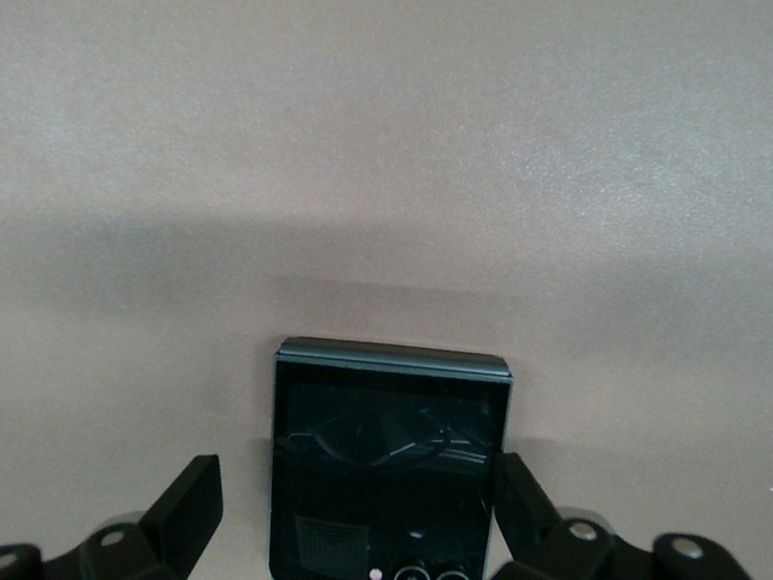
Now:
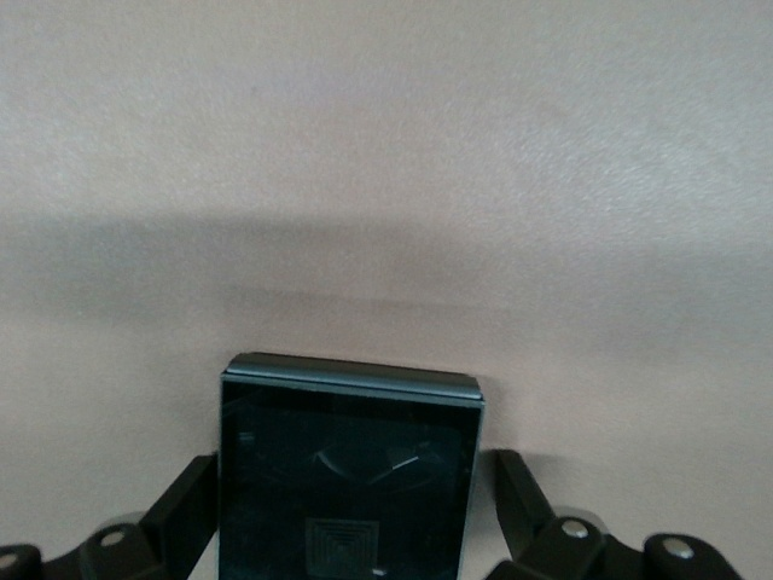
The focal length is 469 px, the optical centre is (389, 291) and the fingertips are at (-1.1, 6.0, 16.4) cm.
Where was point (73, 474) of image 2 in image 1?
[111, 452]
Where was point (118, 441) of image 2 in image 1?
[154, 423]
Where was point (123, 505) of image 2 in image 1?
[155, 483]
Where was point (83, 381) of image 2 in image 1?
[125, 368]
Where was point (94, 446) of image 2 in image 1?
[132, 427]
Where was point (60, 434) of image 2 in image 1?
[102, 416]
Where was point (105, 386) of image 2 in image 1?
[144, 373]
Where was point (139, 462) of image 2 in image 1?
[172, 443]
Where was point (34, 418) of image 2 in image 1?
[79, 400]
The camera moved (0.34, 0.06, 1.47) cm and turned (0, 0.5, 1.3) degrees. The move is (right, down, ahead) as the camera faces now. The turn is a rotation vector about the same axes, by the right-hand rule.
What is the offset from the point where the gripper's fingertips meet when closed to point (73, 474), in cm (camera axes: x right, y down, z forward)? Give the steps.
In image 1: (111, 452)
Lens distortion: small
Without the rotation = (111, 452) rotated by (0, -0.5, -1.3) degrees = (109, 459)
Disparity in x = 109 - 73 = 36 px
Pixels from centre = 109 - 389 = -280 px
Depth = (focal length · move right - pixels from centre · move ahead) / disparity = (469 · 0.34 - (-280) · 1.47) / 36 = (159.46 - (-411.6)) / 36 = 571.06 / 36 = 15.9 cm
Right of the camera ≈ -10.9 cm
Down from the camera ≈ 6.3 cm
From the fingertips = (right, down, depth) - fingertips = (-10.9, 6.3, 15.9) - (-1.1, 6.0, 16.4) = (-9.8, 0.3, -0.5) cm
Between the fingers? no
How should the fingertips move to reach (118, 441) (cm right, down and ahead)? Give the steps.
In image 1: (154, 423)
Lens distortion: small
Without the rotation = (154, 423) rotated by (0, -0.5, -1.3) degrees = (152, 429)
Disparity in x = 152 - 118 = 34 px
Pixels from centre = 152 - 389 = -237 px
Depth = (focal length · move right - pixels from centre · move ahead) / disparity = (469 · 0.34 - (-237) · 1.47) / 34 = (159.46 - (-348.39)) / 34 = 507.85 / 34 = 14.9 cm
Right of the camera = (x - centre x) · depth / focal length = (118 - 389) · 14.9 / 469 = -8.6 cm
Down from the camera = (y - centre y) · depth / focal length = (441 - 291) · 14.9 / 469 = 4.8 cm
From the fingertips = (right, down, depth) - fingertips = (-8.6, 4.8, 14.9) - (-1.1, 6.0, 16.4) = (-7.5, -1.2, -1.5) cm
Between the fingers? no
